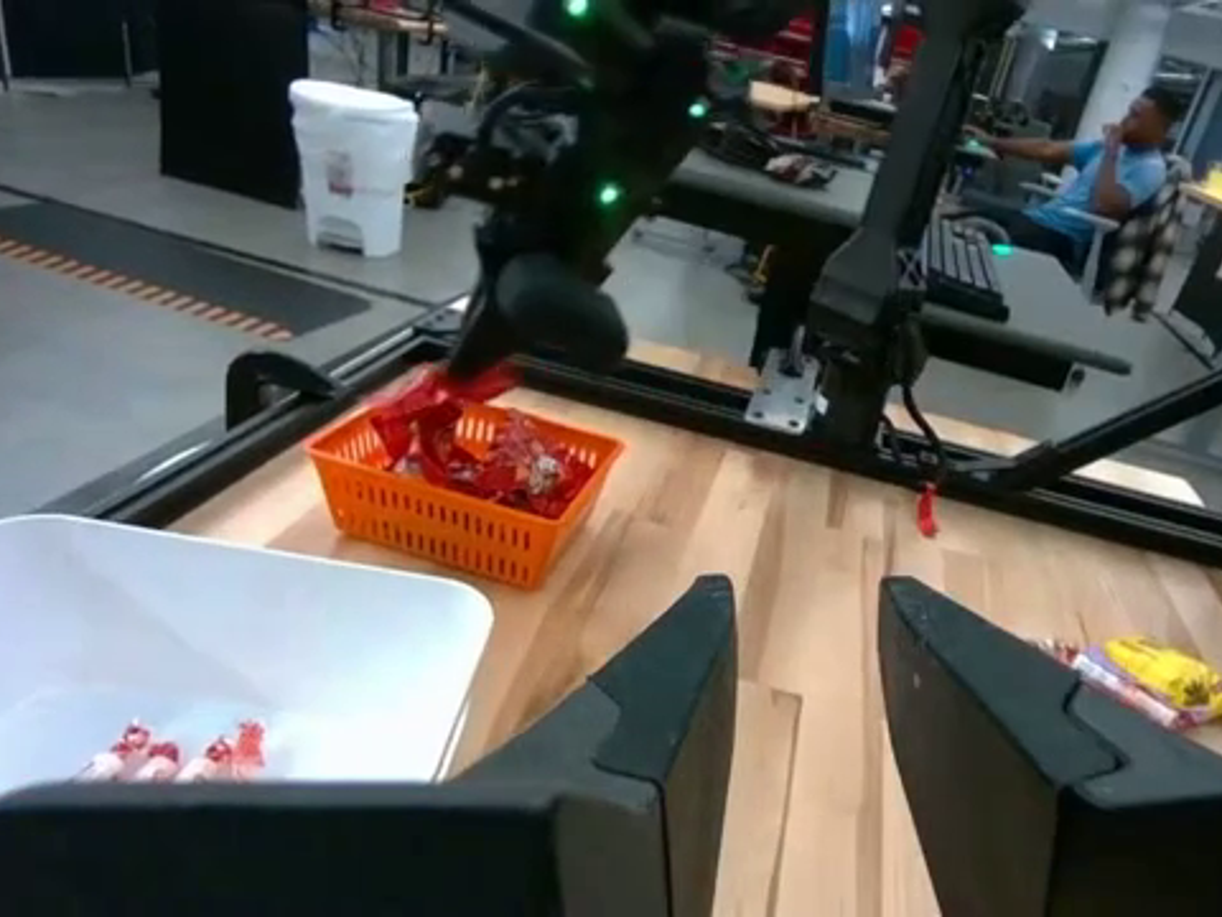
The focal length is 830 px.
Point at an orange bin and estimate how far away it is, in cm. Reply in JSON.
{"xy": [426, 520], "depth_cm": 45.2}
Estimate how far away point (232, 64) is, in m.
3.608
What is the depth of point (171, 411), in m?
2.169
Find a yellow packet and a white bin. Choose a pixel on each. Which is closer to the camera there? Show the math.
Yellow packet: at (1182, 683), depth ≈ 49.0 cm
White bin: at (352, 123), depth ≈ 324.5 cm
Comparison: 49.0 < 324.5
Answer: yellow packet
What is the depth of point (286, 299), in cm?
297.2
